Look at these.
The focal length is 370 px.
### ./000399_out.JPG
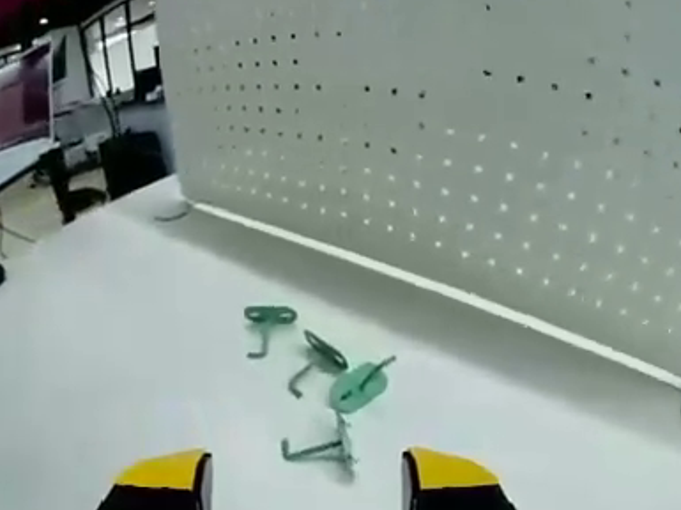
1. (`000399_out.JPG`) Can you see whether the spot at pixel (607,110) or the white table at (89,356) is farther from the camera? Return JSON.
{"result": "white table at (89,356)"}
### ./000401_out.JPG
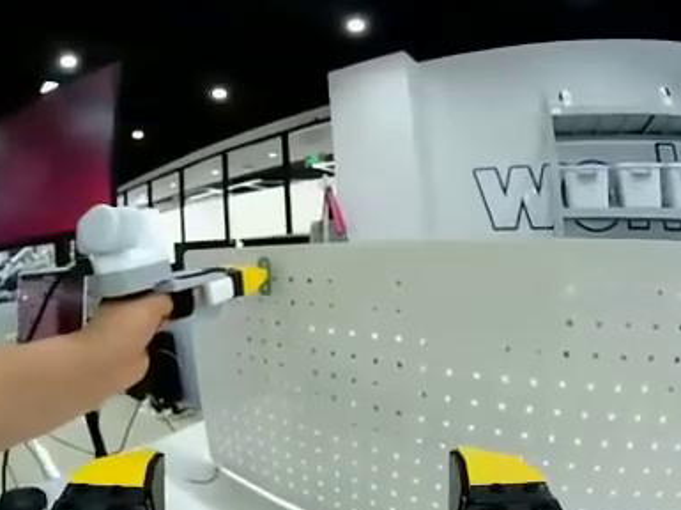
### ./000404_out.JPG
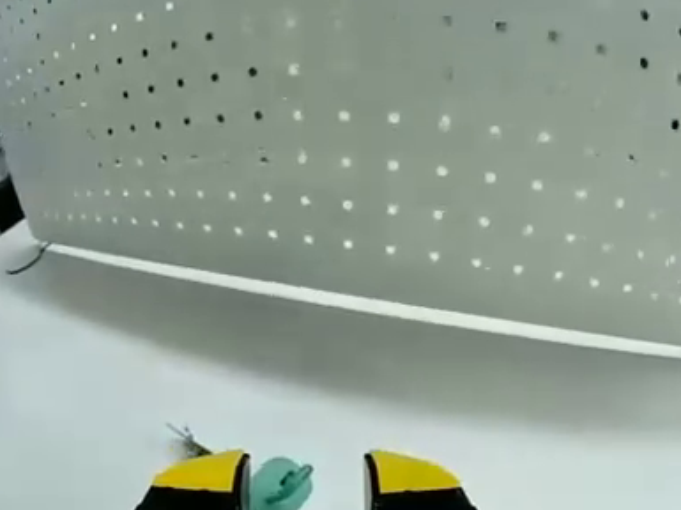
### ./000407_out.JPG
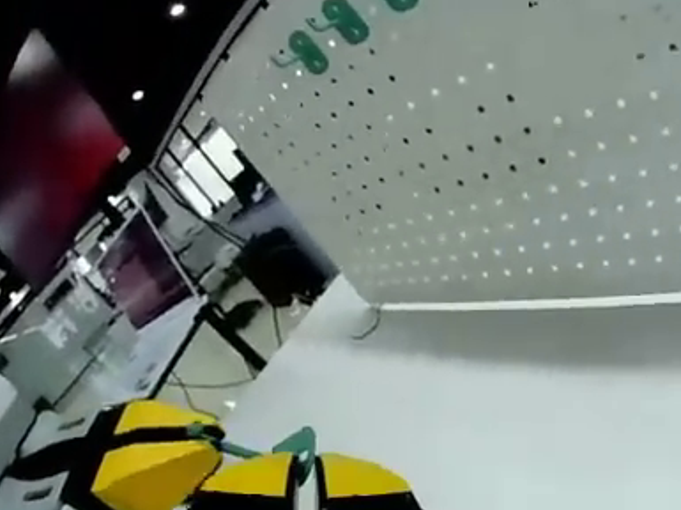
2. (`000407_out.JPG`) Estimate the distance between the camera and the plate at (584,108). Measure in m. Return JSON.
{"result_m": 0.196}
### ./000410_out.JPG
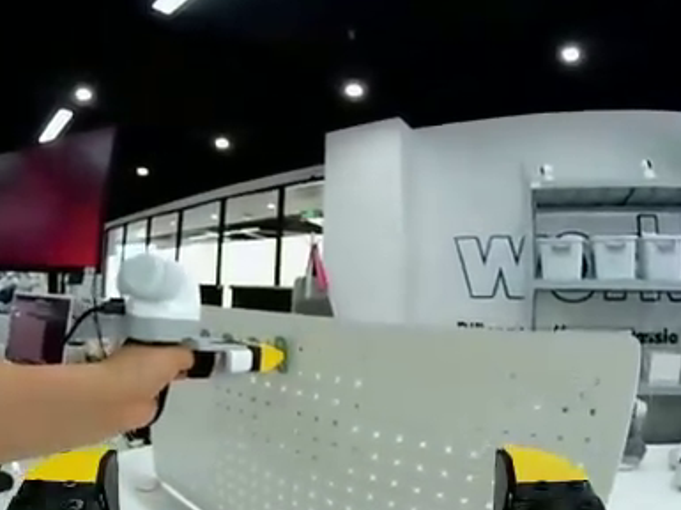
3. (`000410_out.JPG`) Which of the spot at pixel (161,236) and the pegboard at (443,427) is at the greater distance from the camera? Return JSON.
{"result": "spot at pixel (161,236)"}
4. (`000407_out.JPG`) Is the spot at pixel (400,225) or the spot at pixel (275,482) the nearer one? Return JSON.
{"result": "spot at pixel (275,482)"}
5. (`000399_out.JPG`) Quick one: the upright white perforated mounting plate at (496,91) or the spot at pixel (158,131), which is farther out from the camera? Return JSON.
{"result": "spot at pixel (158,131)"}
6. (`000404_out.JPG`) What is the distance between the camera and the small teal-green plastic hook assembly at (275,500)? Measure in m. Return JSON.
{"result_m": 0.130}
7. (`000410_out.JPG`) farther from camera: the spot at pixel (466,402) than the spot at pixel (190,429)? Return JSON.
{"result": false}
